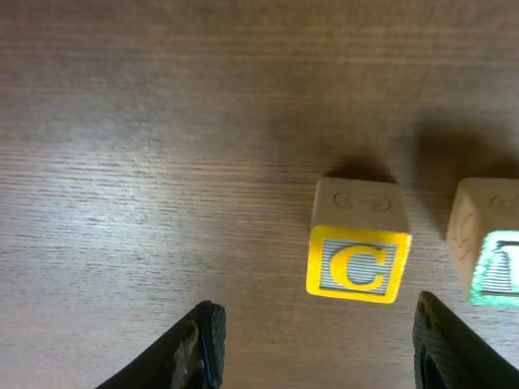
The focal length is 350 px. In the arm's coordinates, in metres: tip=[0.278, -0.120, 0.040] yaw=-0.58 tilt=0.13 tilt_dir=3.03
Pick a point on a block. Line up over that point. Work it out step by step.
Block: at (360, 225)
Where the gripper would land: (310, 266)
Offset right in the picture ≈ 0.014 m
Offset up in the picture ≈ 0.017 m
Picture right, in the arm's axes = (cos(yaw), sin(yaw)) = (cos(-0.58), sin(-0.58)) = (0.836, -0.548)
Picture up, in the arm's axes = (-sin(yaw), cos(yaw)) = (0.548, 0.836)
Move = offset right × picture right + offset up × picture up = 0.014 × (0.836, -0.548) + 0.017 × (0.548, 0.836) = (0.021, 0.007) m
Target = tip + move = (0.278, -0.120) + (0.021, 0.007) = (0.299, -0.113) m
Length of the move = √(0.021² + 0.007²) = 0.022 m
Lined up before the move (within 0.02 m)? 0.022 ≥ 0.02, so no
